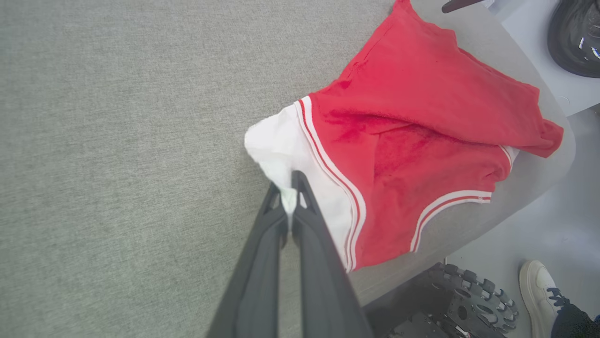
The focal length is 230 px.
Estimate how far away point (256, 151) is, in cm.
15.4
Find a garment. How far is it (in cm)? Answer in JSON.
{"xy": [403, 140], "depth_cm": 25.2}
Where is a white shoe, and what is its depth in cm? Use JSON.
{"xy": [544, 301], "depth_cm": 64.7}
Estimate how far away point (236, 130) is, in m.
0.202
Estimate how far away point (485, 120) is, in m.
0.292
